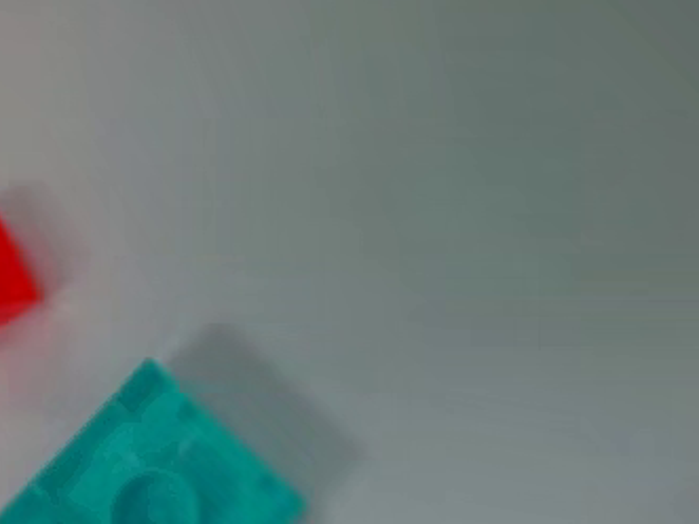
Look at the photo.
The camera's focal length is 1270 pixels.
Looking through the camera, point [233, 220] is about 208 millimeters away.
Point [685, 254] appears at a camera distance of 210 millimeters.
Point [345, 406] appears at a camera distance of 202 millimeters.
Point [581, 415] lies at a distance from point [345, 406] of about 38 millimeters.
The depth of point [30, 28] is 213 millimeters.
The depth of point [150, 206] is 208 millimeters.
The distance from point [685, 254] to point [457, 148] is 42 millimeters.
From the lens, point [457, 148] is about 212 millimeters away.
